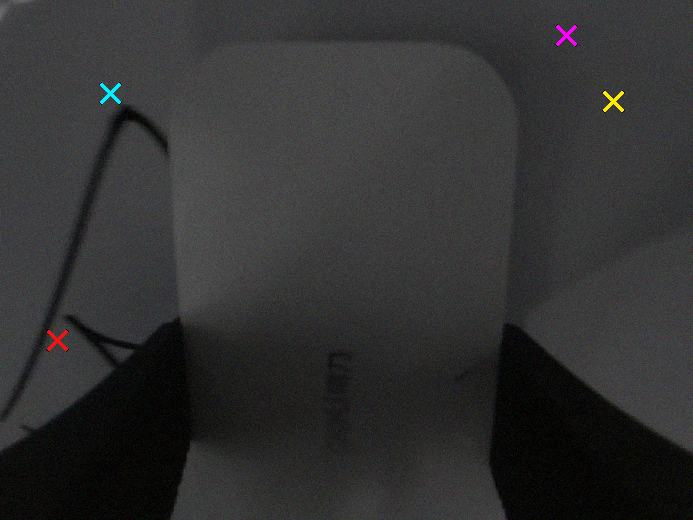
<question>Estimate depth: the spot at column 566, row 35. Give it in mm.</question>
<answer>115 millimeters</answer>
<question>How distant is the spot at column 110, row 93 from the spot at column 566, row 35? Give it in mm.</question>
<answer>97 millimeters</answer>
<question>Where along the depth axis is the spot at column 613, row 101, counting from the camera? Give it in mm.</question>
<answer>119 millimeters</answer>
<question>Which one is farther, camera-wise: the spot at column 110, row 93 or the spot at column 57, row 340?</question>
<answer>the spot at column 57, row 340</answer>
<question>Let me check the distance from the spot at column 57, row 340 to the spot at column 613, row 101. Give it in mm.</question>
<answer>144 millimeters</answer>
